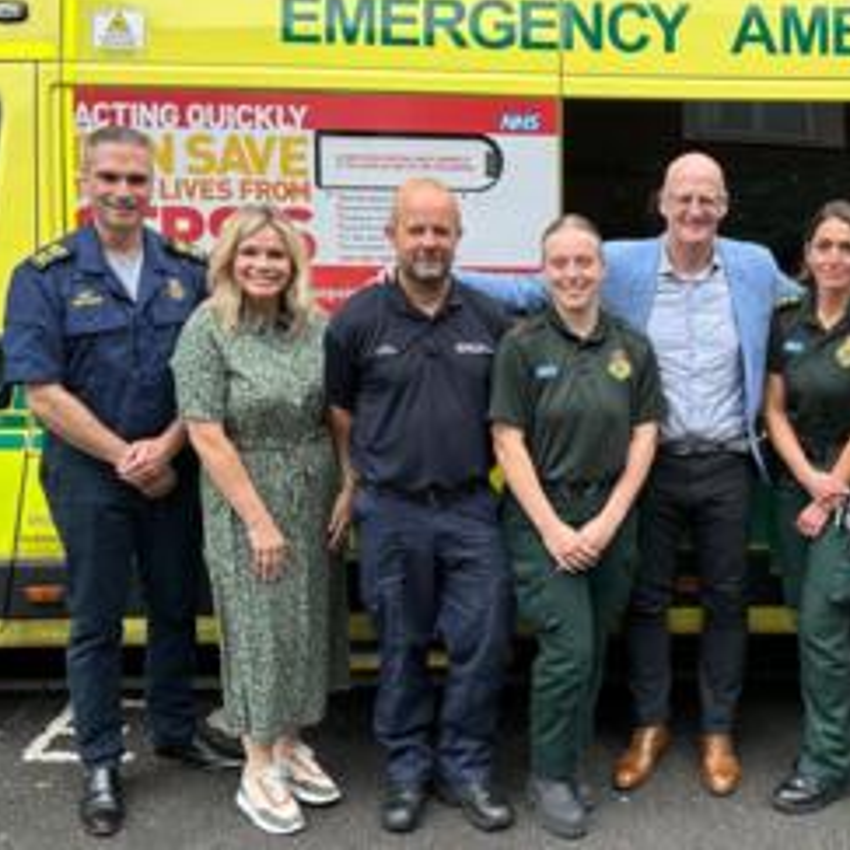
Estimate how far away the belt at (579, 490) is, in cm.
380.7
